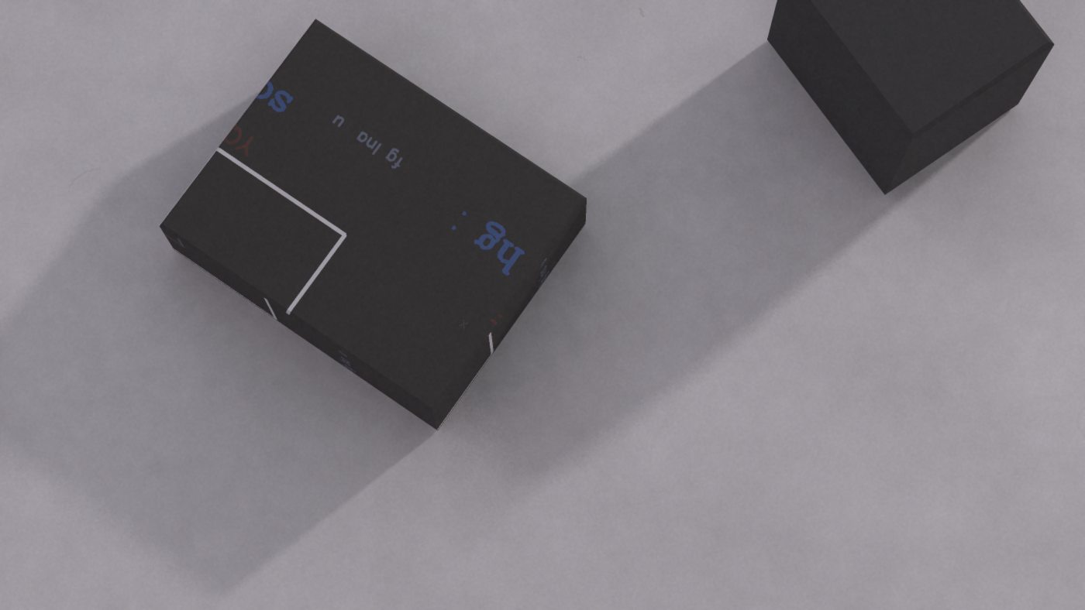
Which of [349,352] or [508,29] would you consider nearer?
[349,352]

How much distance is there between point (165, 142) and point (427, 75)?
0.07 m

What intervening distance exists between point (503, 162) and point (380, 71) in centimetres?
4.1

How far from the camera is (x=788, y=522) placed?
61.9 cm

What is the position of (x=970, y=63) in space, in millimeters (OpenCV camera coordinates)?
(109, -62, 594)

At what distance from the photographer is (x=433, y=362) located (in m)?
0.60

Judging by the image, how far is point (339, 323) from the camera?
1.983 feet

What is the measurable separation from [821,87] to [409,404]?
140 mm

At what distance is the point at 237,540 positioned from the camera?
618 mm

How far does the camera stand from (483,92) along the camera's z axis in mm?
647

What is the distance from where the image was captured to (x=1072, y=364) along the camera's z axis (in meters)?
0.63

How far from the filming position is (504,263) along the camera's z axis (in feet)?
2.00

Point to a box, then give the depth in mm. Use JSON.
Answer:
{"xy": [376, 223], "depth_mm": 611}

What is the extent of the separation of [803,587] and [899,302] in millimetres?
82

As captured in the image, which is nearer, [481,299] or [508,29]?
[481,299]

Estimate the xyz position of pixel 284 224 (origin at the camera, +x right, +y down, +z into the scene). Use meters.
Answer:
(-0.068, -0.021, 0.611)

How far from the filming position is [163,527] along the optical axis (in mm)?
619
